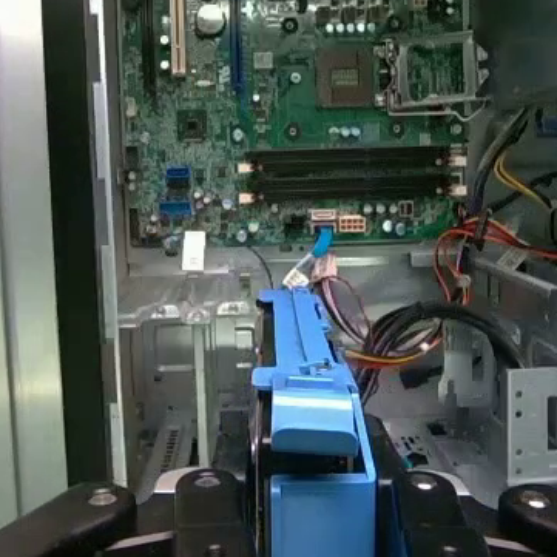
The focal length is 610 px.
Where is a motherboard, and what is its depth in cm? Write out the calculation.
Pixel: (298, 60)
Opposite edges: (119, 73), (475, 67)
Size in the image = √((475 - 119)² + (73 - 67)²) = 356 px
Actual size ≈ 24.7 cm
Distance from the camera = focal length × actual size / size in the image = 610 × 24.7 / 356 = 42.3 cm
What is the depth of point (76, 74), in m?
0.277
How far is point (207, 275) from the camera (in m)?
0.431
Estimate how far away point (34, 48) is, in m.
0.445
